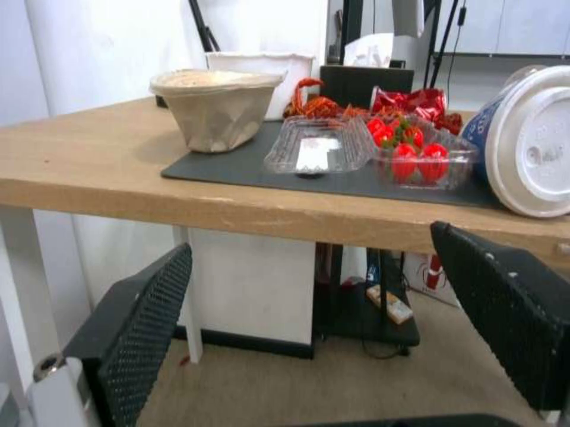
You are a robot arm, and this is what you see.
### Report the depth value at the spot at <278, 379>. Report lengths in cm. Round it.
103 cm

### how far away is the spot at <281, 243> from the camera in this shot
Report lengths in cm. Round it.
98 cm

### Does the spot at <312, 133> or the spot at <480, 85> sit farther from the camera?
the spot at <480, 85>

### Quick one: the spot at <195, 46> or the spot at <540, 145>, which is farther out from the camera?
the spot at <195, 46>

